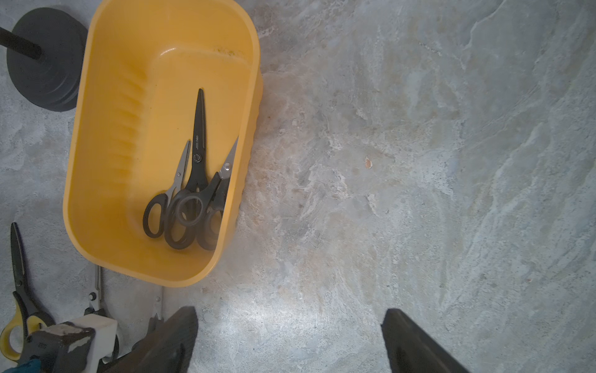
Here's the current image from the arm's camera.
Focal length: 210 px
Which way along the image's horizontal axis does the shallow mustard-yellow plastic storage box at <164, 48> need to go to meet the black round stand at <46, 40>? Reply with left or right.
Left.
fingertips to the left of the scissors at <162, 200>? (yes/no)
No.
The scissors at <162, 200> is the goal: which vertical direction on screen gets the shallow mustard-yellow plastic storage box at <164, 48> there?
Down.
